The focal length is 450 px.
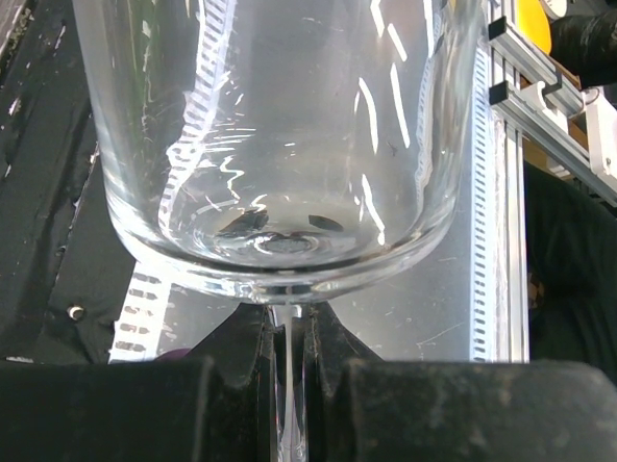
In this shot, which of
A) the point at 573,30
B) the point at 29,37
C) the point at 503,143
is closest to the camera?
the point at 29,37

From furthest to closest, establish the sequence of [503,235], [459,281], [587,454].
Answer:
[503,235] → [459,281] → [587,454]

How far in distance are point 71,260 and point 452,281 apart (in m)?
0.37

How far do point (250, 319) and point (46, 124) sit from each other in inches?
9.49

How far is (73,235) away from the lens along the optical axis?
0.878 ft

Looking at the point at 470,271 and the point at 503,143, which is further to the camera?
the point at 503,143

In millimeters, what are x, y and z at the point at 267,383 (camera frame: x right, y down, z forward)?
(-7, 27, 80)

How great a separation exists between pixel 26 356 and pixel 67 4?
0.22 metres

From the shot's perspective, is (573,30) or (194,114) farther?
(573,30)

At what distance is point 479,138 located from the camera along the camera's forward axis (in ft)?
1.91

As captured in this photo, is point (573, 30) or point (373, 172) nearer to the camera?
point (373, 172)

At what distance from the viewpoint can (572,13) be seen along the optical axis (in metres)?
3.07

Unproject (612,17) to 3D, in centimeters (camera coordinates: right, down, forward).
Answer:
(177.4, -125.1, 262.0)

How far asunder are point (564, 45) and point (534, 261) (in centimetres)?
245.8

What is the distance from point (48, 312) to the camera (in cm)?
25.2

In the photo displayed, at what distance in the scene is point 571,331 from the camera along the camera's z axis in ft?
2.63

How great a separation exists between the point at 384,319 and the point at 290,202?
34.0cm

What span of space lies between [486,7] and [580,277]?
51.3 cm

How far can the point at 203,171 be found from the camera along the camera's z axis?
9.1cm

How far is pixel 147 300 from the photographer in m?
0.29

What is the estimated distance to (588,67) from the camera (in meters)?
2.68

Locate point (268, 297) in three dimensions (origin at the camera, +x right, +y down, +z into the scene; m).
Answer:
(-0.008, 0.014, 0.092)

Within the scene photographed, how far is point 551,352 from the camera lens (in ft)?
2.55
